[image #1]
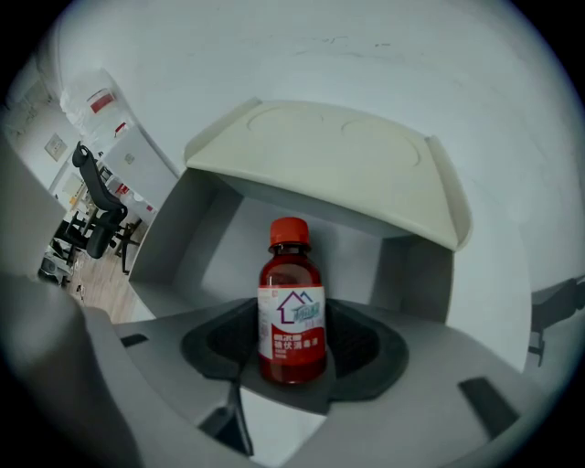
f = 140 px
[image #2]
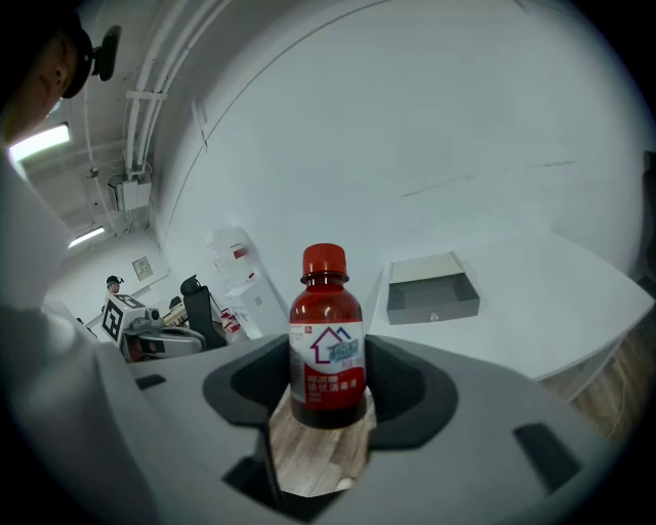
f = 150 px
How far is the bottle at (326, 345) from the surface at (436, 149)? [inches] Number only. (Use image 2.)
28.8

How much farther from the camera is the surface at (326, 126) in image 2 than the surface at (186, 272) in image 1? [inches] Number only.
17.7

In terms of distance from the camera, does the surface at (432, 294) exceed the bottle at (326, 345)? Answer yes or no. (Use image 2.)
yes

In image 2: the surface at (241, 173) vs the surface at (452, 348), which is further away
surface at (241, 173)

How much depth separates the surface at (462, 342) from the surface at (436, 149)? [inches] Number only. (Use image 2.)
8.1

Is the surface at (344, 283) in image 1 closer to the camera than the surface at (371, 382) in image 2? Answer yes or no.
no

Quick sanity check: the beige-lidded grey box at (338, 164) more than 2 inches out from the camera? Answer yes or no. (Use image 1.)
yes

